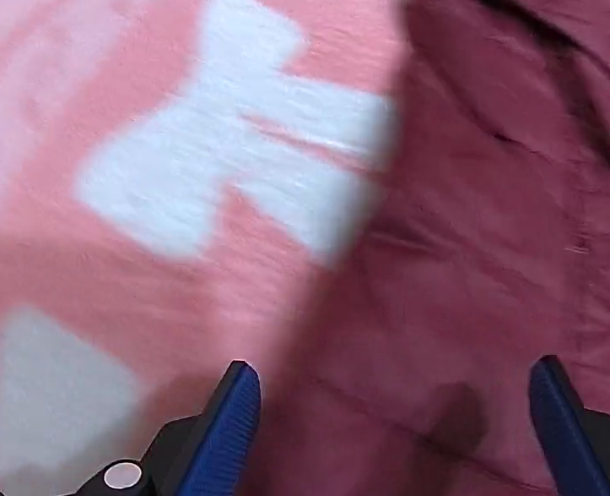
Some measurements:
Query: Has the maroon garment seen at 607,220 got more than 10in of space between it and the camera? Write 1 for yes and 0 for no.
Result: 0
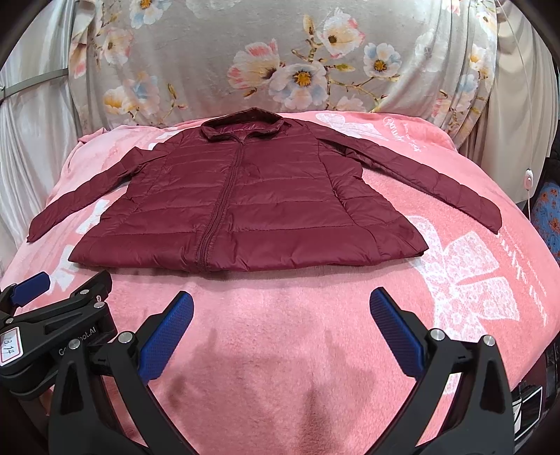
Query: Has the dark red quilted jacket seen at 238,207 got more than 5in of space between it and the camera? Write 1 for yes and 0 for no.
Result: 1
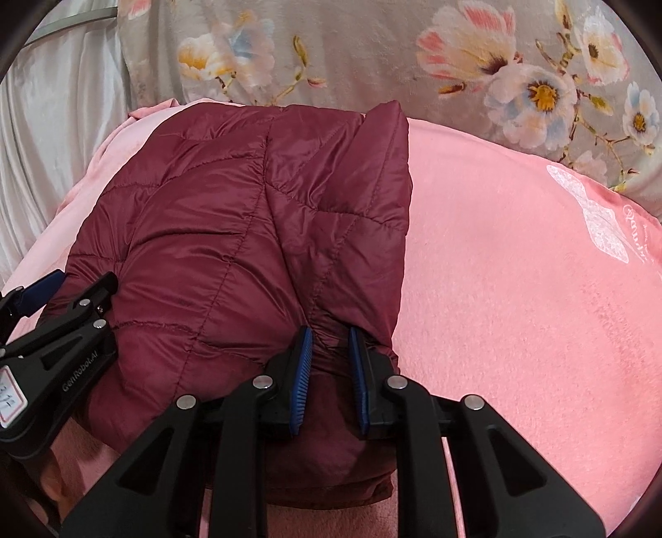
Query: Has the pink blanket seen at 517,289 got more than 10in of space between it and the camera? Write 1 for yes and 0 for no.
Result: 0
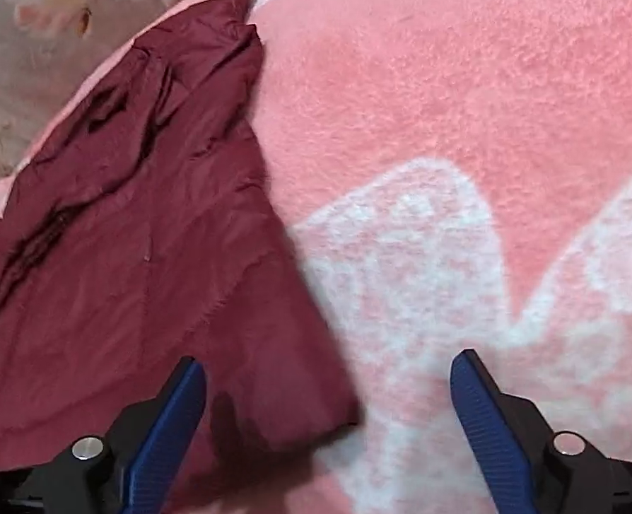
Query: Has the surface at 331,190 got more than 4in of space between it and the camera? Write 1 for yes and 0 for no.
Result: 1
